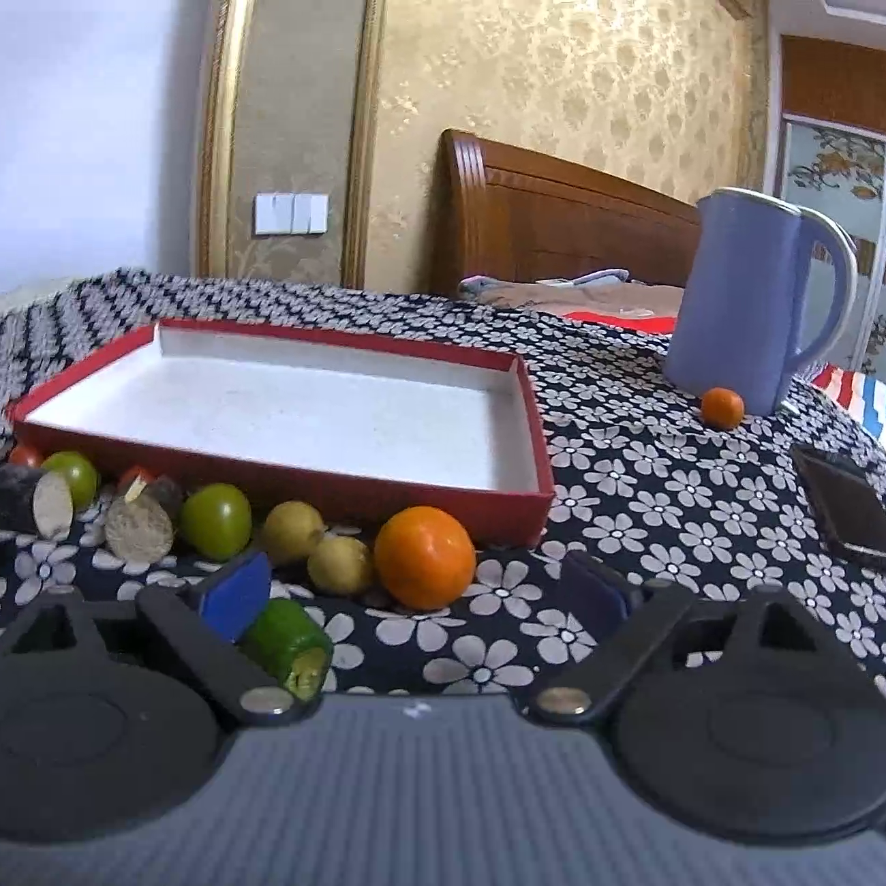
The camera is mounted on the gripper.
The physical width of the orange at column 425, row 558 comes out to 1.6in.
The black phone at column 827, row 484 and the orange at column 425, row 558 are 13.8in apart.
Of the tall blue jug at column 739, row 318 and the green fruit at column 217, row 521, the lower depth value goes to the green fruit.
